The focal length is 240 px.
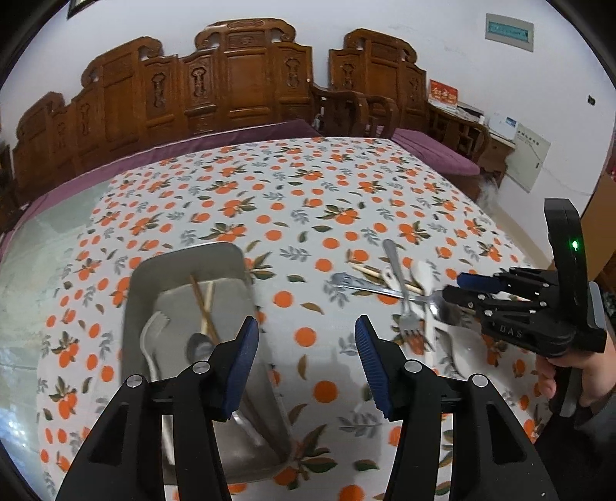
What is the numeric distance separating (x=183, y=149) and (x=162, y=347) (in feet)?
3.146

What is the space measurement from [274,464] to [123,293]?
10.25 inches

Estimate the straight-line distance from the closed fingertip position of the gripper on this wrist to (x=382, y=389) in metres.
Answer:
0.064

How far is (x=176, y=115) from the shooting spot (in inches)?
35.07

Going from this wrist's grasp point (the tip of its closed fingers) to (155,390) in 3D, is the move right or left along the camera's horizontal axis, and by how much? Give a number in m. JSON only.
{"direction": "left", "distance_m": 0.056}

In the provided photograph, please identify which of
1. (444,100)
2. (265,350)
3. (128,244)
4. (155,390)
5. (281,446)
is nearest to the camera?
(155,390)

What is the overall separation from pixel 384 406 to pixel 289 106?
4.323 feet

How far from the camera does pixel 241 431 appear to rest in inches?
6.06

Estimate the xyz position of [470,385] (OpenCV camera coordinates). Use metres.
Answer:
(0.057, 0.043, 0.060)

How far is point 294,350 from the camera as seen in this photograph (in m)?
0.211

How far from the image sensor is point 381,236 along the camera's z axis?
1.081 feet

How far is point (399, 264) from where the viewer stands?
28.9cm

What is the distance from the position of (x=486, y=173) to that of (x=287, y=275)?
175.1 cm

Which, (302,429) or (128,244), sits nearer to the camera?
(302,429)

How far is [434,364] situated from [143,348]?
0.939ft

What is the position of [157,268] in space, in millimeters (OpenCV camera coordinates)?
(-158, 6, 215)

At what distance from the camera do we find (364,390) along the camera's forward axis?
7.32 inches

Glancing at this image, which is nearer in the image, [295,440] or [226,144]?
[295,440]

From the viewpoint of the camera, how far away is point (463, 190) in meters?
0.987

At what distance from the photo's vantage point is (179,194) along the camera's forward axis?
1.269 ft

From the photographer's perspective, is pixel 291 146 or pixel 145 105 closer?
pixel 291 146

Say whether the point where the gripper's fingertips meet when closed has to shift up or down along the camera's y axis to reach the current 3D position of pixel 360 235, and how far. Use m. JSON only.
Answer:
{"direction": "up", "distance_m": 0.073}

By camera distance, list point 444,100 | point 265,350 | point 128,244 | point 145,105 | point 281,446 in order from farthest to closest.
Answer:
point 444,100
point 145,105
point 128,244
point 265,350
point 281,446

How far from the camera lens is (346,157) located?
525 mm

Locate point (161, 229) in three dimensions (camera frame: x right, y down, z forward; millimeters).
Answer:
(-228, -52, 318)

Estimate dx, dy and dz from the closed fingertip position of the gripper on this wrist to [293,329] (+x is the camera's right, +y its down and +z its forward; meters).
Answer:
(-0.013, 0.031, 0.095)

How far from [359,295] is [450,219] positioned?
0.269 metres
